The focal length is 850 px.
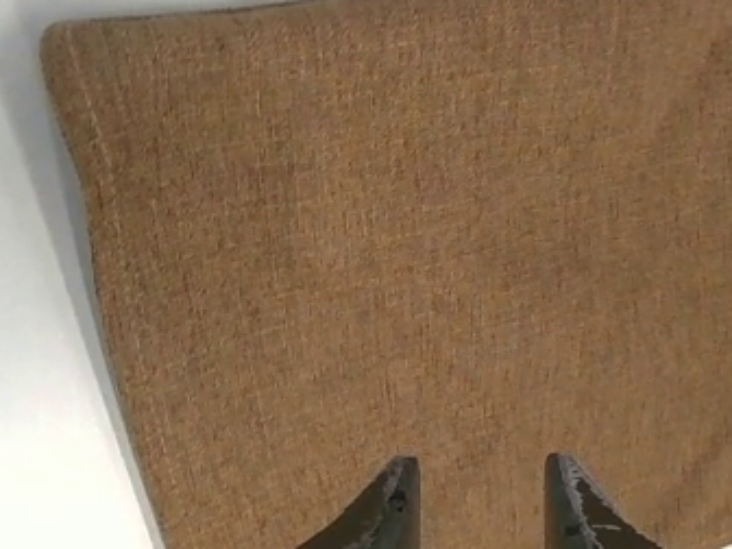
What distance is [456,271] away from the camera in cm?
25.2

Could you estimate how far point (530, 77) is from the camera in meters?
0.247

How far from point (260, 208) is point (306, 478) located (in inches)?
3.16

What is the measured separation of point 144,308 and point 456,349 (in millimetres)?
93

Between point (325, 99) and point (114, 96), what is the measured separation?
0.049 m

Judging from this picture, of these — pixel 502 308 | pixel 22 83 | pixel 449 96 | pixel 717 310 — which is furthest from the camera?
pixel 717 310

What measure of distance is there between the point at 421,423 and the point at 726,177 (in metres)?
0.139

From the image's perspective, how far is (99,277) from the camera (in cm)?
21.1

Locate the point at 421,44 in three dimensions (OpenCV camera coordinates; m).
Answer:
(0.015, -0.059, 0.228)

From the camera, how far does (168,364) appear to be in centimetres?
22.2

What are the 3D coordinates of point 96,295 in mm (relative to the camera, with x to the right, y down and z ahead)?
(-63, 6, 215)

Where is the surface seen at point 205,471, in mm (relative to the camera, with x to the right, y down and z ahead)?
(-43, 53, 233)

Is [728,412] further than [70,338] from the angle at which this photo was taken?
Yes

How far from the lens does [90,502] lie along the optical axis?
225 millimetres

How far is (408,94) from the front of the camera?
23.0 centimetres

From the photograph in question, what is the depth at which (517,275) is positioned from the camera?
26.3cm

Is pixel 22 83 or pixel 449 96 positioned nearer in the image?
pixel 22 83

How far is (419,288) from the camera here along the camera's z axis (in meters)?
0.248

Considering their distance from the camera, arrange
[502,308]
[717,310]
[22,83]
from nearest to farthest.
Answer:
[22,83]
[502,308]
[717,310]

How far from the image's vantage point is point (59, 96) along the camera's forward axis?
197 millimetres

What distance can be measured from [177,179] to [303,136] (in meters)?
0.033

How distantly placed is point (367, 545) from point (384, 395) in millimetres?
152

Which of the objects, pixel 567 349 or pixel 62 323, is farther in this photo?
pixel 567 349
